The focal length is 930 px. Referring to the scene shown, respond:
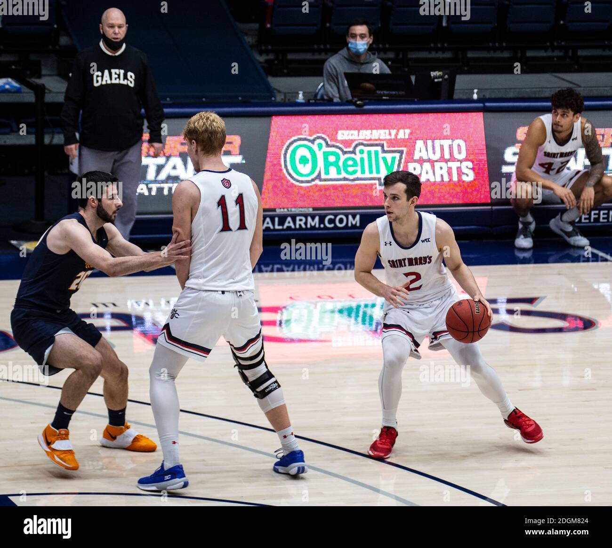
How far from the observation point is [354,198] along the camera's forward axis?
34.0ft

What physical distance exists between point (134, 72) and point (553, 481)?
6099mm

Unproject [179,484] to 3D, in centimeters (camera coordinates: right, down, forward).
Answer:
(-60, 101, 446)

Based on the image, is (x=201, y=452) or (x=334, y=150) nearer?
(x=201, y=452)

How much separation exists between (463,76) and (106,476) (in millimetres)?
13224

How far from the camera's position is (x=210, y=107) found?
10062mm

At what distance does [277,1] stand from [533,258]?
7.97 metres

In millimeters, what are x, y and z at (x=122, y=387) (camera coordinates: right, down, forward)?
(-988, 610, 5023)

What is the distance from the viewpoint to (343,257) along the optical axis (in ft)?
32.7

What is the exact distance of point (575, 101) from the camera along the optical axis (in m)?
9.40

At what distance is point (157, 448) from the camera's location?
16.8 ft

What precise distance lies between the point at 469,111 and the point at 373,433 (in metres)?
5.98

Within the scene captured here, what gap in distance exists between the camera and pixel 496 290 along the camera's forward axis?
859 cm

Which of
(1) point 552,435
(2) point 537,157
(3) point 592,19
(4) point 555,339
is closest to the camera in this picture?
(1) point 552,435

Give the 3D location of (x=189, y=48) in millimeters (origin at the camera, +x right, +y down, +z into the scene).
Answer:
(-2014, -3917, 16172)

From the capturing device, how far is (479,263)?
9664 millimetres

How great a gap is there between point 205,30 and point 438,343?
12.6 meters

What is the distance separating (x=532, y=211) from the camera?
1077 centimetres

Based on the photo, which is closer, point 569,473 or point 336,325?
point 569,473

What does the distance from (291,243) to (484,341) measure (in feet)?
12.1

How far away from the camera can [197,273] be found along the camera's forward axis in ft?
14.7
